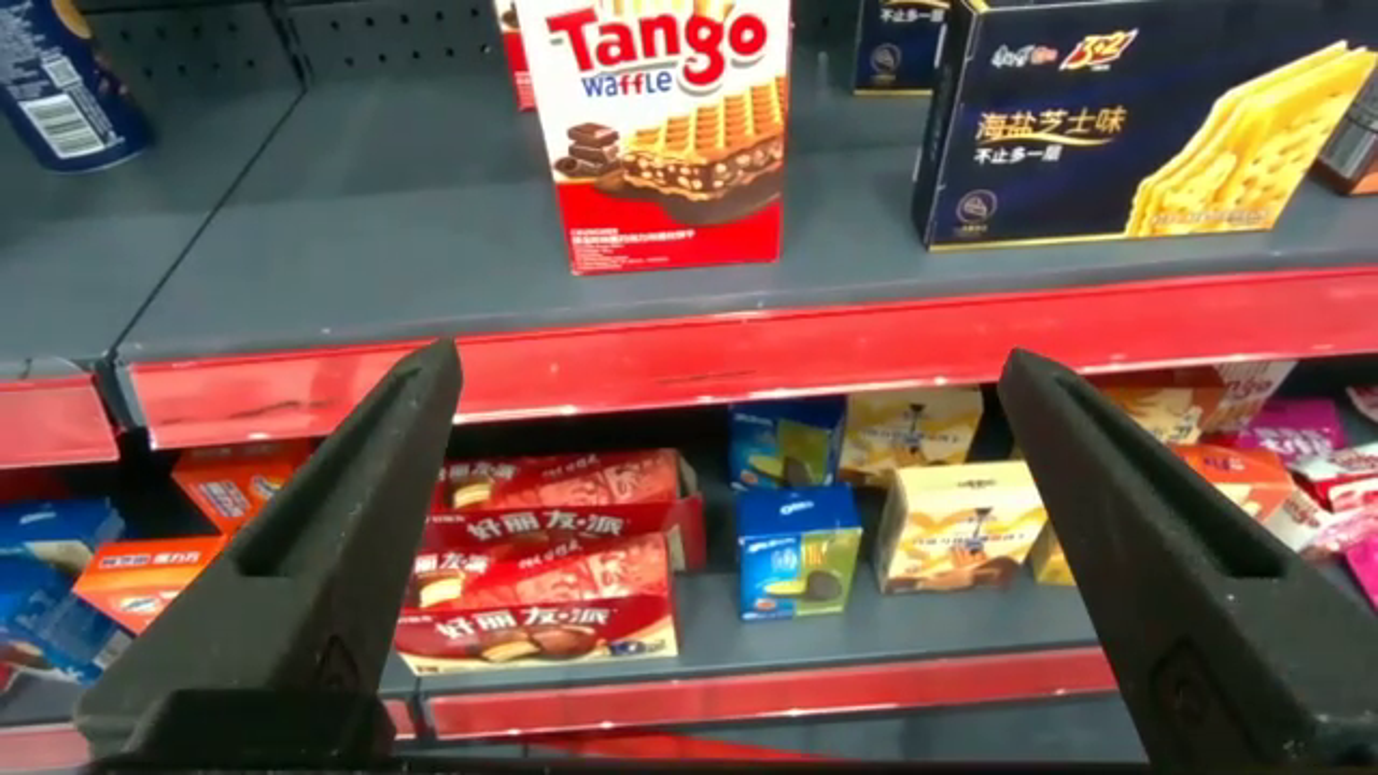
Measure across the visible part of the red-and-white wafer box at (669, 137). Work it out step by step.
Actual size: about 8.9 cm
Endpoints: (545, 137), (786, 137)
Apparent size = 786 - 545 = 241 px
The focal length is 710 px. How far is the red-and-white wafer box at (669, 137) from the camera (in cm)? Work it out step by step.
Distance from the camera = focal length * actual size / apparent size = 710 * 8.9 / 241 = 26.2 cm
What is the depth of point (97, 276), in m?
0.329
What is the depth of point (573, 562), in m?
0.505
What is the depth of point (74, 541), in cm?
59.1
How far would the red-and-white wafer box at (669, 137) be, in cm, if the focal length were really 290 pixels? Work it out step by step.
Distance from the camera = focal length * actual size / apparent size = 290 * 8.9 / 241 = 10.7 cm
